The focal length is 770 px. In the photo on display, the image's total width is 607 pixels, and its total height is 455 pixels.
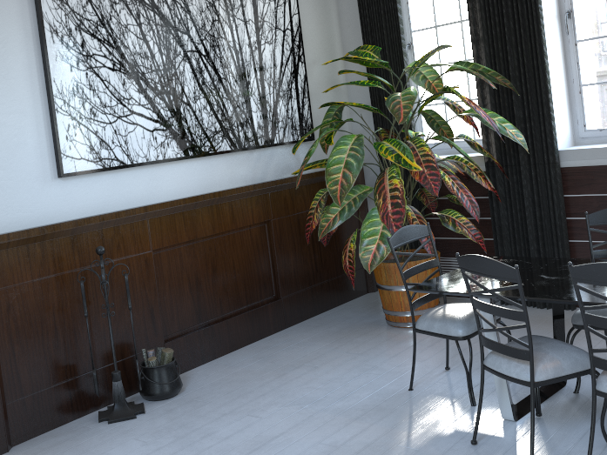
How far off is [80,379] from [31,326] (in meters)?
0.50

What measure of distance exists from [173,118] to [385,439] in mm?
2699

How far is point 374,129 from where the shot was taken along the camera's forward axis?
7.06 meters

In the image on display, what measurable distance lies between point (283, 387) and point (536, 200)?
8.08 feet

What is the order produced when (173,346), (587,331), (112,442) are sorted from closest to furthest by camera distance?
1. (587,331)
2. (112,442)
3. (173,346)

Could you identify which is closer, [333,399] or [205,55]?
[333,399]

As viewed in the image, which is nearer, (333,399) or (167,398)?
(333,399)

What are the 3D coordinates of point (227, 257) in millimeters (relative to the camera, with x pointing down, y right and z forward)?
(224, -582, 5955)

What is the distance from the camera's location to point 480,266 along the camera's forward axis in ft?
11.6

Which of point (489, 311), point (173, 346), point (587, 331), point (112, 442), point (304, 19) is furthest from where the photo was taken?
point (304, 19)

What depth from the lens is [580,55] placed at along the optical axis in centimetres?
595

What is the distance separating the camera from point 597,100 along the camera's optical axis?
593 centimetres

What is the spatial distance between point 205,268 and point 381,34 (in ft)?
8.62

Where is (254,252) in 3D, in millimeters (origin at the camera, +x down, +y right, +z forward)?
(199, -390, 6192)

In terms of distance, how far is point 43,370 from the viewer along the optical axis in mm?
4679

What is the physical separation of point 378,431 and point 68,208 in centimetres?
232

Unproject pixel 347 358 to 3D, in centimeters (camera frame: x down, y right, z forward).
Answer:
(90, 30, 543)

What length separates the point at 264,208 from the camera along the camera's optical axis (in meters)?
6.22

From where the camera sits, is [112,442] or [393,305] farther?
[393,305]

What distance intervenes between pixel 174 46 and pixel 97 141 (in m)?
0.99

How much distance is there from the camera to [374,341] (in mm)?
5766

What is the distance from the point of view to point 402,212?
512cm

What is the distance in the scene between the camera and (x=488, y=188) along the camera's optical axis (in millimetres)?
5900
